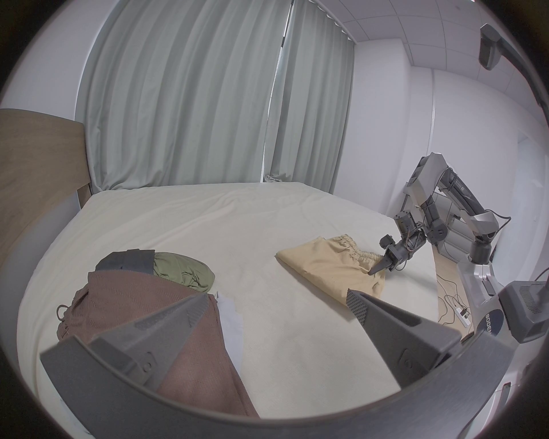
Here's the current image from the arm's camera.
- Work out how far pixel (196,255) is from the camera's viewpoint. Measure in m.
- Depth: 0.358 metres.
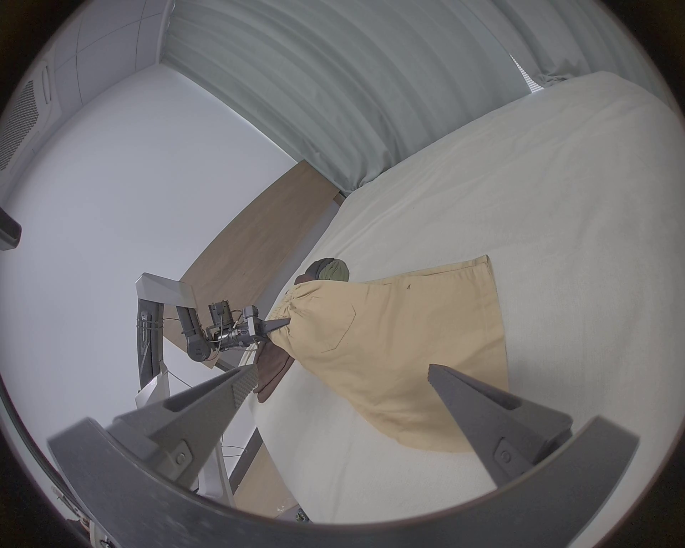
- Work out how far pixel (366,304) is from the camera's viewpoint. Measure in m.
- Depth: 0.345 metres.
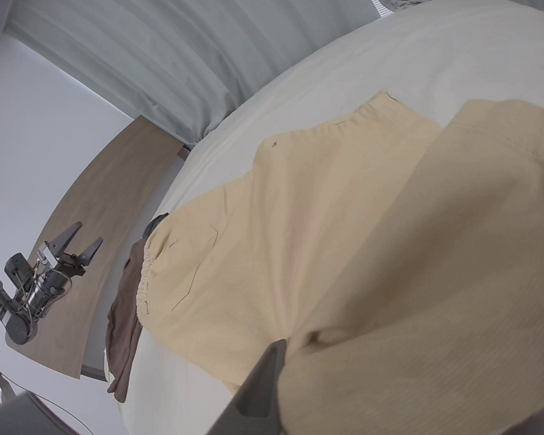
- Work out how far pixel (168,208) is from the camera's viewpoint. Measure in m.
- Depth: 0.723 metres.
